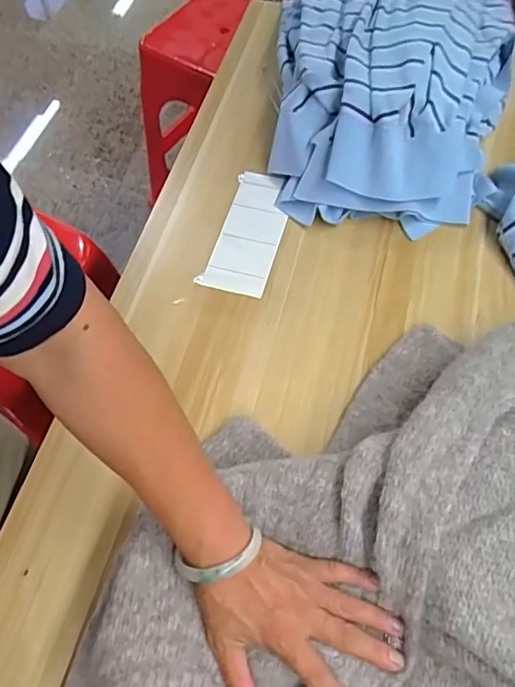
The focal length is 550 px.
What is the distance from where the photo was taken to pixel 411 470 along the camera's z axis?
1.413 feet

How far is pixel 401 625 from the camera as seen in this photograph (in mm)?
430

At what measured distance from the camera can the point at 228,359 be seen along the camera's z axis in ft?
2.025

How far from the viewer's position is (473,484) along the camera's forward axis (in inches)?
17.14

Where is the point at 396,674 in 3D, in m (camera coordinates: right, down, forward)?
(0.107, 0.254, 0.418)

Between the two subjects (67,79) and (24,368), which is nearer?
(24,368)

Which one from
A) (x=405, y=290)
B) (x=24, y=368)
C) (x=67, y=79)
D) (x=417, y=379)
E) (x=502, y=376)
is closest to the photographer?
(x=24, y=368)

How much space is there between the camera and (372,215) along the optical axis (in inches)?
26.50

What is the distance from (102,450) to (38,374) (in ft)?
0.231

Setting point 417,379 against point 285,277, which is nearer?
point 417,379

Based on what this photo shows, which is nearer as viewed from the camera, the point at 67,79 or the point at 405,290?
the point at 405,290

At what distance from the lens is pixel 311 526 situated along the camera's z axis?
44.5 cm

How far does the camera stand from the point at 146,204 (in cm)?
163.8

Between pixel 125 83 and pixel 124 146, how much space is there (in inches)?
10.65

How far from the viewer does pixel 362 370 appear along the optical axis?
2.028ft

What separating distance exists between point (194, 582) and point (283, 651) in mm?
83

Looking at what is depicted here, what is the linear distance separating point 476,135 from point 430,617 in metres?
0.569

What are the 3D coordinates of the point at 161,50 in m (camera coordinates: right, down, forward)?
(-0.210, -0.644, 1.221)

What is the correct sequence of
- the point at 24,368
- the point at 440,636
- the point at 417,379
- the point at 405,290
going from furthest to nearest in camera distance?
the point at 405,290 → the point at 417,379 → the point at 440,636 → the point at 24,368

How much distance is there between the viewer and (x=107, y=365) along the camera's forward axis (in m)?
0.370

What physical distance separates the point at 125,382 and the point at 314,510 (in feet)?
0.618

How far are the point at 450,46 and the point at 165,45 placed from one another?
76.1cm

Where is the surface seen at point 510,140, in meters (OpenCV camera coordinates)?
(0.394, -0.315, 0.849)
